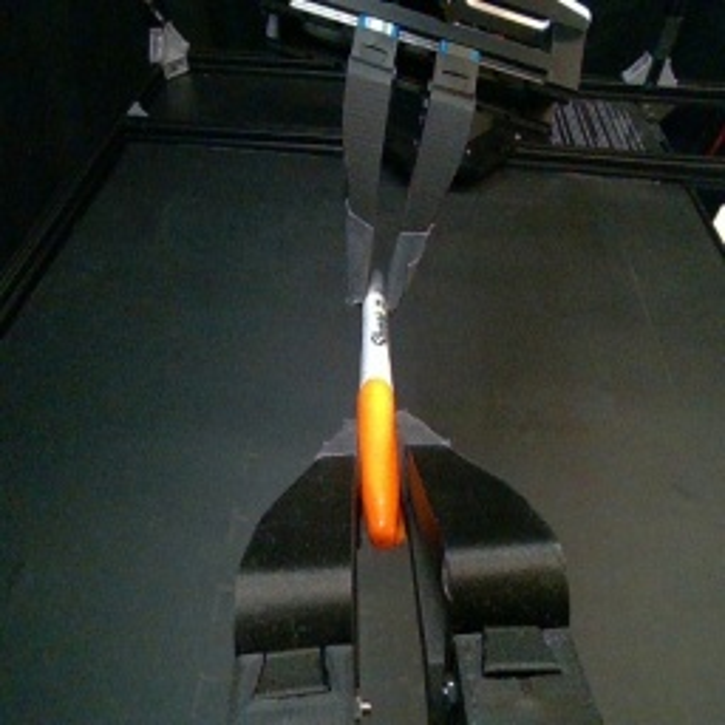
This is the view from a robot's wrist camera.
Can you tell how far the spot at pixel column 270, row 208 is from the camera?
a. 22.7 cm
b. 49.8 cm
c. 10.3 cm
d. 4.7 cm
b
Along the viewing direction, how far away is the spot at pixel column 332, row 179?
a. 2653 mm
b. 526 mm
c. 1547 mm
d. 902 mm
b
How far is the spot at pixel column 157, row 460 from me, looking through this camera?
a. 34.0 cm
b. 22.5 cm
a
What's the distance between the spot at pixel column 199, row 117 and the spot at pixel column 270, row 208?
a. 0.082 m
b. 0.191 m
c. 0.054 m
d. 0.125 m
b
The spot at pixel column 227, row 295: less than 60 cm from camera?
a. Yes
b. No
a
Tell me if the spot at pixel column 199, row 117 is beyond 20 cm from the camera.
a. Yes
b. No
a
